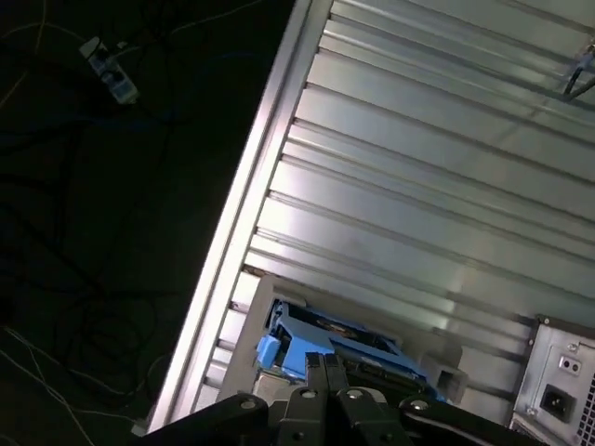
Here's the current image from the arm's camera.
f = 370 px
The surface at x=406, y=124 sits 38cm from the camera.
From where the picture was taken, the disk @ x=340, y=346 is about 24cm away.
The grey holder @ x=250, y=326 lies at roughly 36cm from the camera.
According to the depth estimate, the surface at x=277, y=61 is 38cm from the camera.
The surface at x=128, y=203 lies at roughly 118cm from the camera.
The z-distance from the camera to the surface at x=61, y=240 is 117cm.
